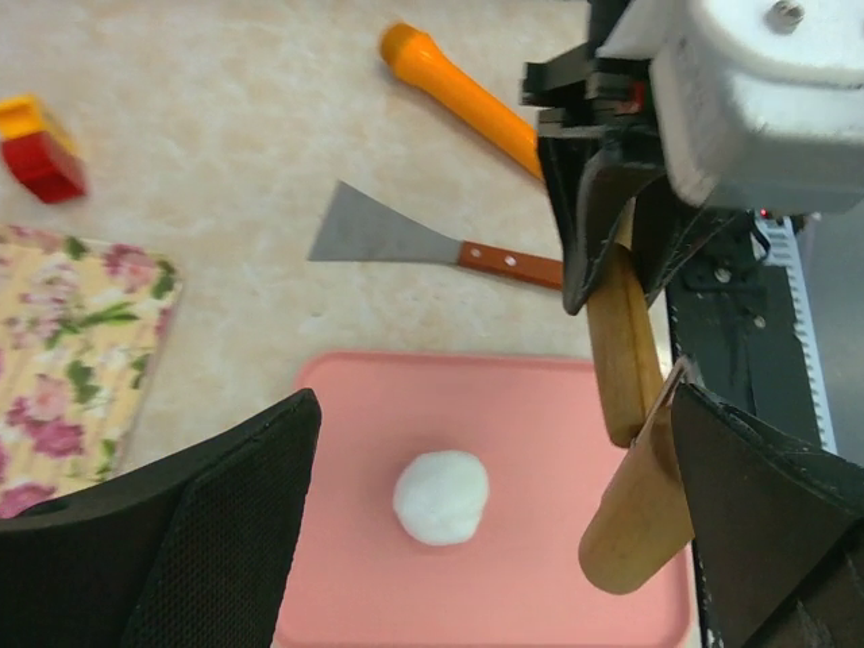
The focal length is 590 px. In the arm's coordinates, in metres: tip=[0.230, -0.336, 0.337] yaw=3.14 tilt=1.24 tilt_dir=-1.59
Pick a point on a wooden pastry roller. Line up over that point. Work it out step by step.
Wooden pastry roller: pixel (639, 532)
Going straight down, the gripper lands at: (482, 497)
Gap right in the image ≈ 0.050 m
Gap up in the image ≈ -0.030 m
Image right, in the arm's axes = (cos(yaw), sin(yaw)) = (cos(3.14), sin(3.14)) = (-1.000, 0.002)
Image up, in the arm's axes = (-sin(yaw), cos(yaw)) = (-0.002, -1.000)
Move = gap right × image right + gap up × image up = 0.050 × (-1.000, 0.002) + (-0.030) × (-0.002, -1.000) = (-0.050, 0.030) m
New position = tip + move = (0.230, -0.336) + (-0.050, 0.030) = (0.180, -0.306) m
Distance to move = √((-0.050)² + 0.030²) = 0.058 m
Lined up before moving (within 0.02 m)? 0.058 ≥ 0.02, so no
